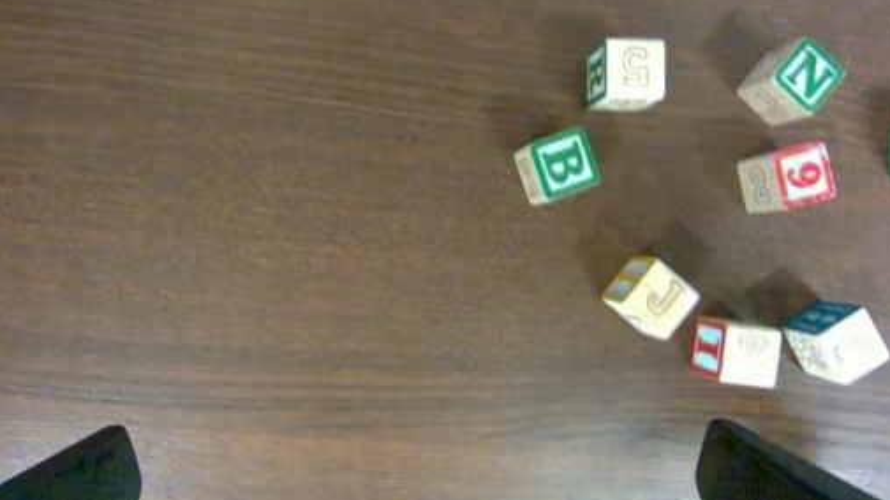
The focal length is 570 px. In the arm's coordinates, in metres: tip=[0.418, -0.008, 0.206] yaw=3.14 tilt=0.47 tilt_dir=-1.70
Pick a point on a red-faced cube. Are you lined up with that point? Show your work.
Red-faced cube: pixel (786, 180)
Going straight down, the gripper lands at: (396, 318)
Gap right in the picture ≈ 0.200 m
Gap up in the picture ≈ 0.074 m
Picture right, in the arm's axes = (cos(yaw), sin(yaw)) = (cos(3.14), sin(3.14)) = (-1.000, 0.002)
Picture up, in the arm's axes = (-sin(yaw), cos(yaw)) = (-0.002, -1.000)
Move = gap right × picture right + gap up × picture up = 0.200 × (-1.000, 0.002) + 0.074 × (-0.002, -1.000) = (-0.200, -0.074) m
New position = tip + move = (0.418, -0.008) + (-0.200, -0.074) = (0.218, -0.082) m
Length of the move = √((-0.200)² + (-0.074)²) = 0.213 m
Lined up (within 0.02 m)? 0.213 ≥ 0.02, so no
